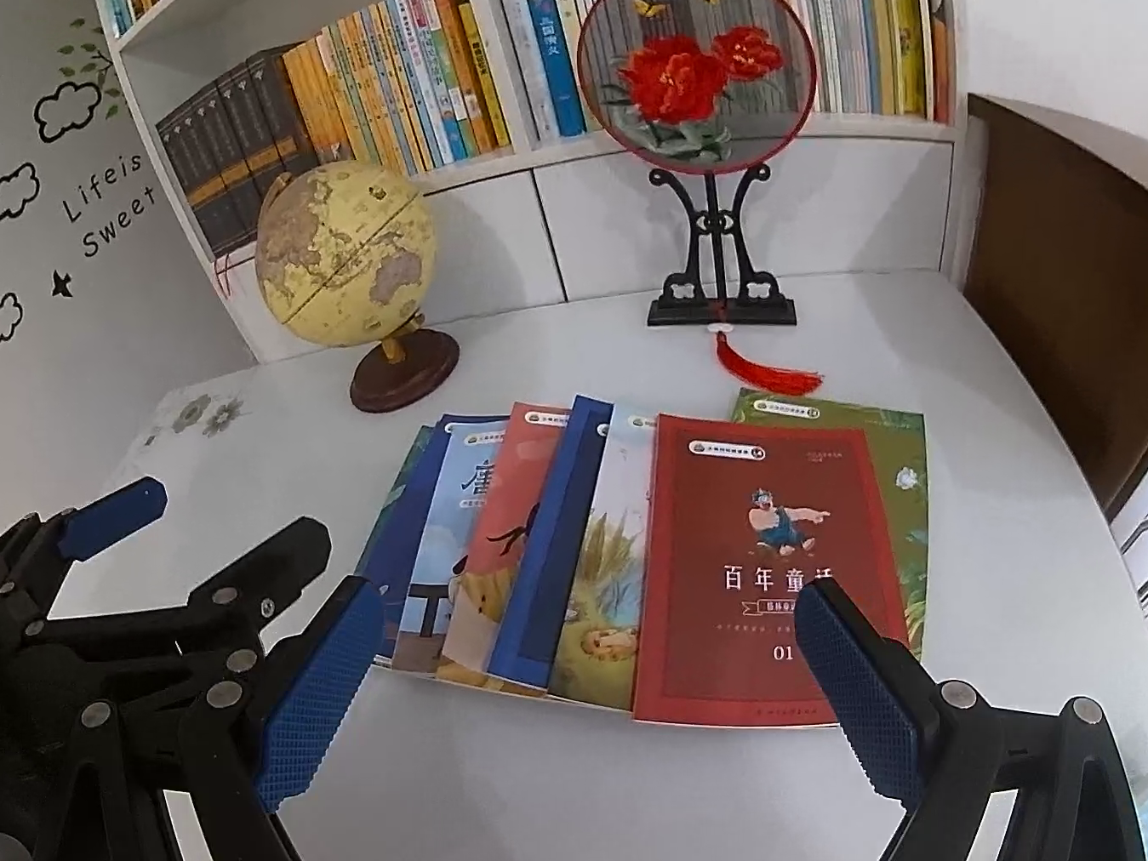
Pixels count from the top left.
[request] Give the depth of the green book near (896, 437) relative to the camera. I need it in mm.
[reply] It's roughly 382mm from the lens.
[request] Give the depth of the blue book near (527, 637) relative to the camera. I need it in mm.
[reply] It's roughly 289mm from the lens.
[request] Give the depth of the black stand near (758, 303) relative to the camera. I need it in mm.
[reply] It's roughly 526mm from the lens.
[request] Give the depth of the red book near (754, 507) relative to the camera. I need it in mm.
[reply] It's roughly 347mm from the lens.
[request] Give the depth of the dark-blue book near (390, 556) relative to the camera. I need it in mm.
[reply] It's roughly 368mm from the lens.
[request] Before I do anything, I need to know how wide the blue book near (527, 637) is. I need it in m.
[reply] It's about 0.03m across.
